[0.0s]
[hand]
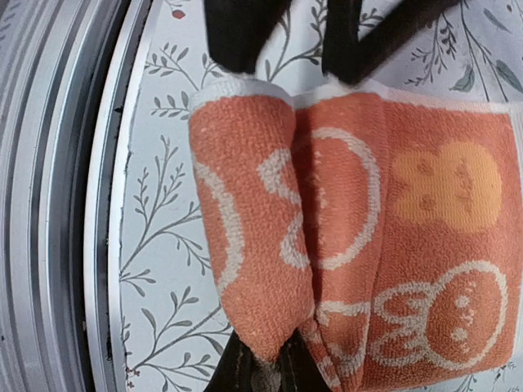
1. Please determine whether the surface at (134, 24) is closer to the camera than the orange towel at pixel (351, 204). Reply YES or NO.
NO
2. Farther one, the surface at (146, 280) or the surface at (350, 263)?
the surface at (146, 280)
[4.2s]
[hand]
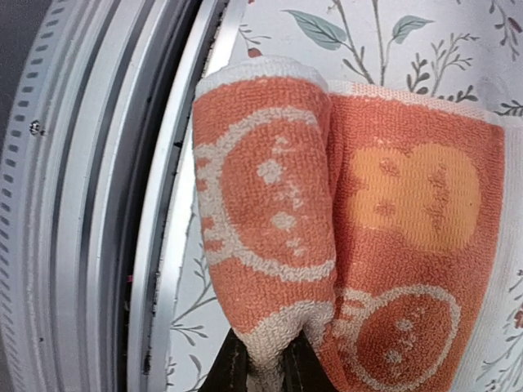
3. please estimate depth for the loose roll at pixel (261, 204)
approx. 7.2 cm
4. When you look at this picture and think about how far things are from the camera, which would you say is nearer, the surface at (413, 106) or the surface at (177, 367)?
the surface at (413, 106)
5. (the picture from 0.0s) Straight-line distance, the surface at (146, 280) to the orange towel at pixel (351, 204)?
approx. 9.4 cm
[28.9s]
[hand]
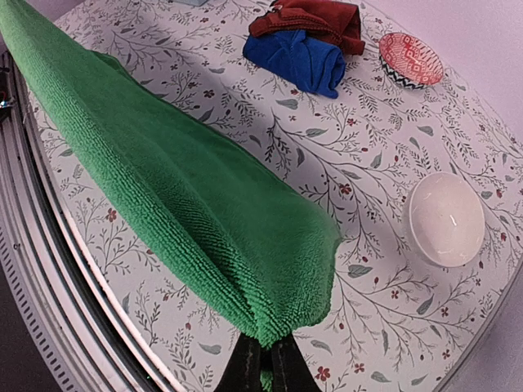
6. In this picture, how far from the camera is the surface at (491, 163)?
approx. 36.8 cm
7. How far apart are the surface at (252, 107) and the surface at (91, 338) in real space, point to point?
approx. 39.6 cm
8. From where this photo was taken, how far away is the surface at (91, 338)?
approx. 28.6 cm
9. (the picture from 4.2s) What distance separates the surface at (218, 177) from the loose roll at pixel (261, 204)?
approx. 1.4 cm
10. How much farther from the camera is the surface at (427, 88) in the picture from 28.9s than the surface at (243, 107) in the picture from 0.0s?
33.6 cm
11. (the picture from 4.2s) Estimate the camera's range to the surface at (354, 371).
approx. 8.7 cm
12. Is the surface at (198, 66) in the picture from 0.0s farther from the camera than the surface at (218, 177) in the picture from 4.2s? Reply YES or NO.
YES
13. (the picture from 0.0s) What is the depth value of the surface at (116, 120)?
approx. 14.8 cm
